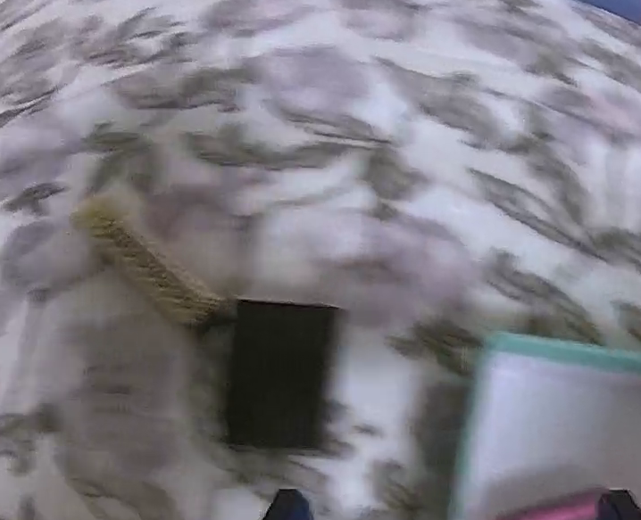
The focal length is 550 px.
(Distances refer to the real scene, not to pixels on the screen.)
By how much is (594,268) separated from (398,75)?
0.136 m

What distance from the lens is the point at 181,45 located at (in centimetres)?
30.9

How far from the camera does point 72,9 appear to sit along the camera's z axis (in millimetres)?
345

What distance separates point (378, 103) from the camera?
27.0 cm

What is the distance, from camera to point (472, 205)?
0.244 metres

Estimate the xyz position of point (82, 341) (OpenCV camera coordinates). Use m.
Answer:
(-0.106, 0.030, 0.224)

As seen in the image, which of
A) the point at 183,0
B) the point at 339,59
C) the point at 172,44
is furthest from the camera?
the point at 183,0

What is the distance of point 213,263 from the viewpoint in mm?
237

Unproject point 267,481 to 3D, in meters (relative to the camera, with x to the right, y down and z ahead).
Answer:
(-0.022, 0.081, 0.193)

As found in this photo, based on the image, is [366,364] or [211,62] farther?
[211,62]

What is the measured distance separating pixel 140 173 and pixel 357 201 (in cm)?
11.0

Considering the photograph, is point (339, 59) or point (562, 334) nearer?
point (562, 334)

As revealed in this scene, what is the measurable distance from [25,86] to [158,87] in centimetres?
11.3

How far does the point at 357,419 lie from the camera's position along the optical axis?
20.2 centimetres

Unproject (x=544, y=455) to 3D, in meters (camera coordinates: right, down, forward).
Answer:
(0.085, 0.074, 0.188)

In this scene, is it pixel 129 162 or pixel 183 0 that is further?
pixel 183 0

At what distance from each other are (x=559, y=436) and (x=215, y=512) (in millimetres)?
137

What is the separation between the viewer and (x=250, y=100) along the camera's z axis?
27.9 centimetres

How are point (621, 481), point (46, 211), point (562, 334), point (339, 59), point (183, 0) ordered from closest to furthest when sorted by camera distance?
point (621, 481) < point (562, 334) < point (46, 211) < point (339, 59) < point (183, 0)

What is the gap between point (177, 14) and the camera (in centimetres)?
32.7

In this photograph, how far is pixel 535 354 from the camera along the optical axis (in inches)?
7.41

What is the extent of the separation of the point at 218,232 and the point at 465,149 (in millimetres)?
124

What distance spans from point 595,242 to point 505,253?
4.8cm
